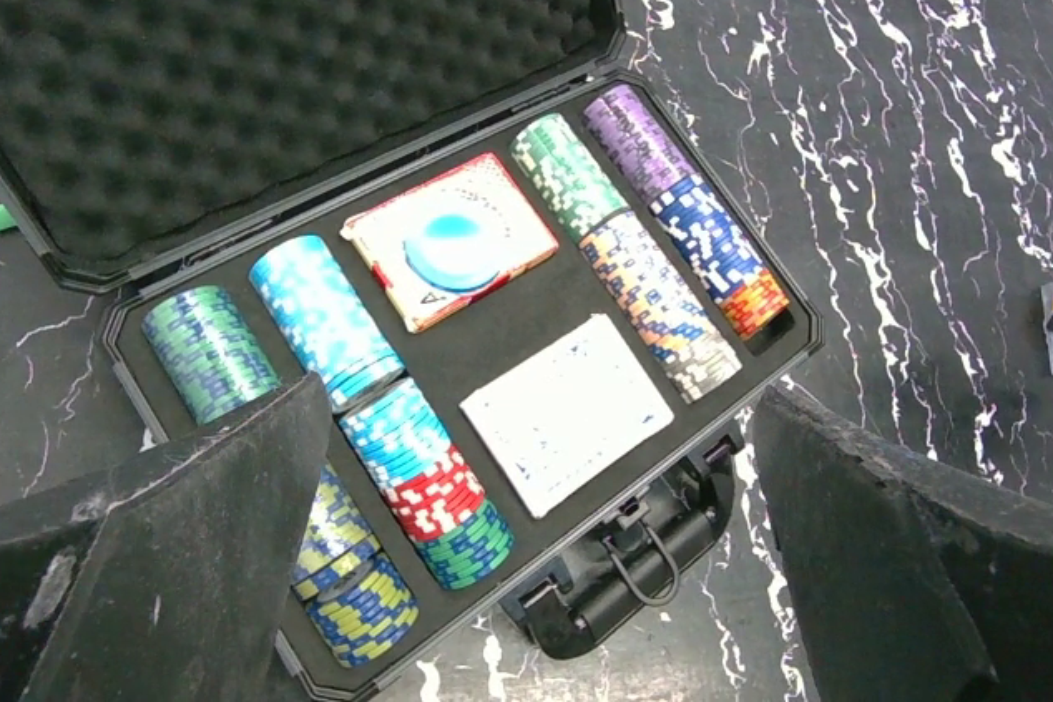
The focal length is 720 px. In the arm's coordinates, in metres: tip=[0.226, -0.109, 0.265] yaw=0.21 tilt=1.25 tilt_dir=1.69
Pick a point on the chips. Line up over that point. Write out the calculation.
Chips: pixel (324, 312)
Going straight down, the gripper lands at: (424, 492)
Gap right in the image ≈ -0.051 m
Gap up in the image ≈ 0.079 m
Image right, in the arm's axes = (cos(yaw), sin(yaw)) = (cos(0.21), sin(0.21)) = (0.978, 0.208)
Image up, in the arm's axes = (-sin(yaw), cos(yaw)) = (-0.208, 0.978)
Move = gap right × image right + gap up × image up = -0.051 × (0.978, 0.208) + 0.079 × (-0.208, 0.978) = (-0.066, 0.067) m
Target = tip + move = (0.226, -0.109) + (-0.066, 0.067) = (0.160, -0.042) m
Distance to move = √((-0.066)² + 0.067²) = 0.094 m
Lined up already (within 0.02 m)? 0.094 ≥ 0.02, so no
